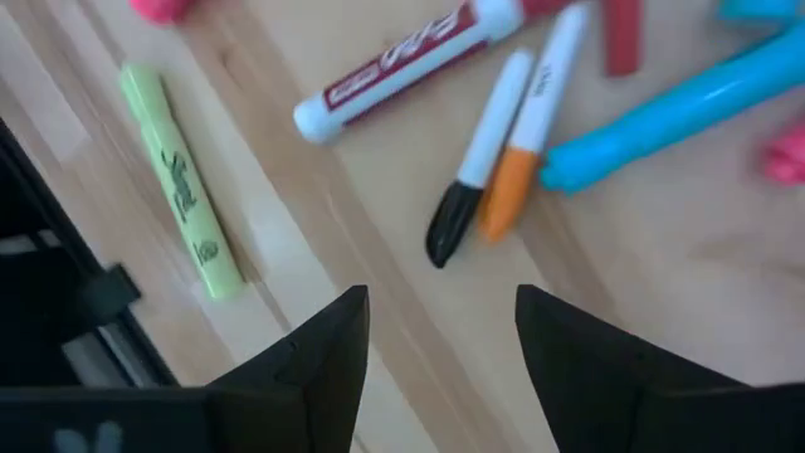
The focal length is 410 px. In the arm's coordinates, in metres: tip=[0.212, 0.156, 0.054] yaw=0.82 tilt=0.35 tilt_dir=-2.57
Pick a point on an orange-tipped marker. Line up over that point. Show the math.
Orange-tipped marker: pixel (503, 176)
Where the gripper would land: (482, 231)
Error right in the image ≈ 0.008 m
Error up in the image ≈ 0.025 m
Image right, in the arm's axes = (cos(yaw), sin(yaw)) = (cos(0.82), sin(0.82)) = (0.682, 0.731)
Image up, in the arm's axes = (-sin(yaw), cos(yaw)) = (-0.731, 0.682)
Move = error right × image right + error up × image up = 0.008 × (0.682, 0.731) + 0.025 × (-0.731, 0.682) = (-0.013, 0.023) m
Target = tip + move = (0.212, 0.156) + (-0.013, 0.023) = (0.199, 0.179) m
Distance to move = √((-0.013)² + 0.023²) = 0.026 m
Lined up before the move (within 0.02 m)? 0.026 ≥ 0.02, so no
